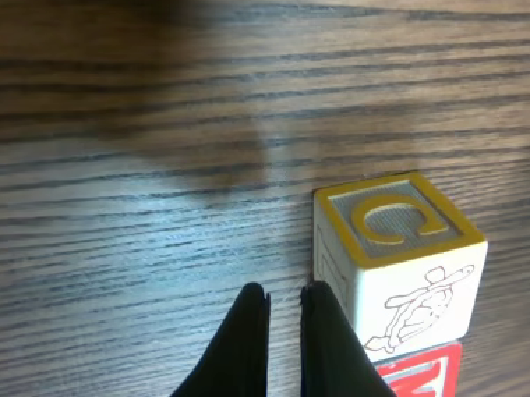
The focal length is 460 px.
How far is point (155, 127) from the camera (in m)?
0.095
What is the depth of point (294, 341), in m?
0.140
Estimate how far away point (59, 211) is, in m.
0.098
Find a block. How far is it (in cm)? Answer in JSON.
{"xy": [398, 244], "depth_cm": 9.5}
